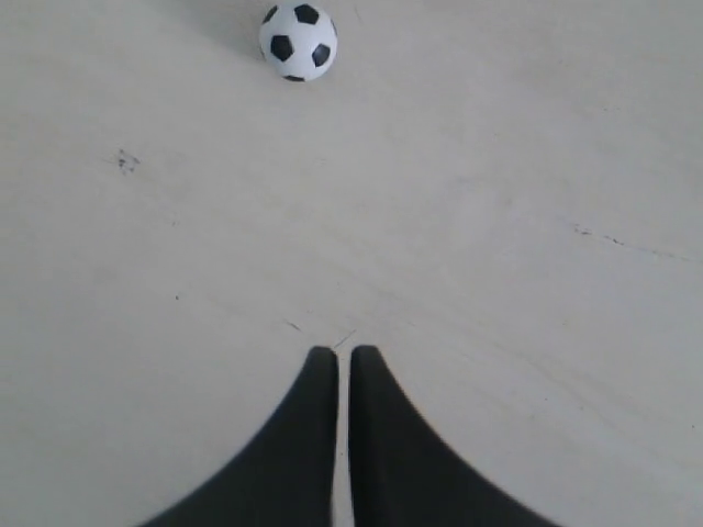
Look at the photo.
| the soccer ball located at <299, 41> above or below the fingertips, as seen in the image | Above. |
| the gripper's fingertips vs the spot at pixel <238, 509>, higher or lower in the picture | Higher. |
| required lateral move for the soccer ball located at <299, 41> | Left. |
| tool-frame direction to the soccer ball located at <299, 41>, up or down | Up. |
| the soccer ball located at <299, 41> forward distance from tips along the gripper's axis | 5.9 in. |
